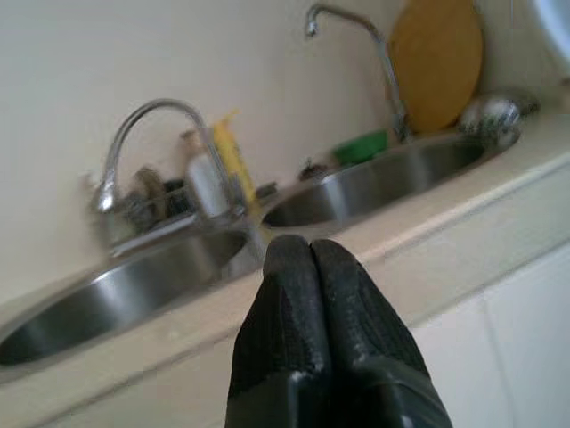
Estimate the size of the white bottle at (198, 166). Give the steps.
Physical size ≈ 18.7 cm
Edge pixels: (186, 133), (217, 215)
Apparent size = √((217 − 186)² + (215 − 133)²) = 88 px
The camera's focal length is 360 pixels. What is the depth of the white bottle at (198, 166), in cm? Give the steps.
Depth = focal length × physical size / apparent size = 360 × 18.7 / 88 = 76.5 cm
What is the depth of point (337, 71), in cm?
87.6
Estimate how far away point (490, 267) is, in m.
0.336
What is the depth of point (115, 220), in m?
0.748
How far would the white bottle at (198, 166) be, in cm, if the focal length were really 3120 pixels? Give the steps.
Depth = focal length × physical size / apparent size = 3120 × 18.7 / 88 = 663.0 cm
